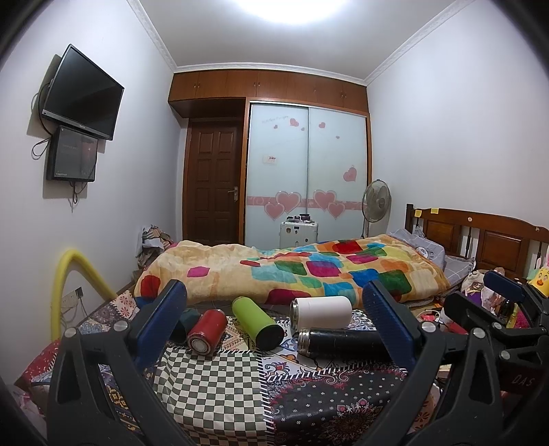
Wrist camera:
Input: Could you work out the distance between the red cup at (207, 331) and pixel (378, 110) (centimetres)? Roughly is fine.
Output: About 269 cm
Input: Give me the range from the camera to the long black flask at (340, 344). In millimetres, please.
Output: About 327 mm
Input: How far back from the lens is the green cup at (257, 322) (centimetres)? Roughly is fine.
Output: About 40 cm
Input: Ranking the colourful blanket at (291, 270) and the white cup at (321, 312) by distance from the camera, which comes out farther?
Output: The colourful blanket
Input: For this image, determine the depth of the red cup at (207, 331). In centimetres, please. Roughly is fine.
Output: About 36 cm
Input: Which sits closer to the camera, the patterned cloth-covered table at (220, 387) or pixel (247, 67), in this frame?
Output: The patterned cloth-covered table at (220, 387)
